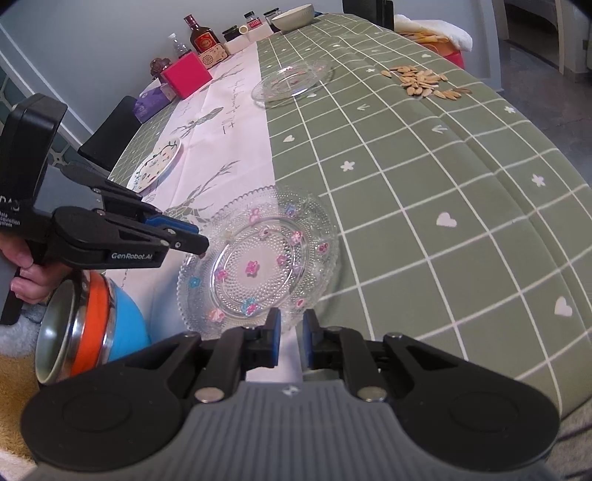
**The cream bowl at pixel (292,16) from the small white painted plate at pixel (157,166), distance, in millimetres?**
638

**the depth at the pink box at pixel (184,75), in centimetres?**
66.7

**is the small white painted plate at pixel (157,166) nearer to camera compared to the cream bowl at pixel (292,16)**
yes

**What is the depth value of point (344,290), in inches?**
7.1

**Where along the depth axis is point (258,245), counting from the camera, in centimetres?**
20.9

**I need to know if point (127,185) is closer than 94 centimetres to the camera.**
yes

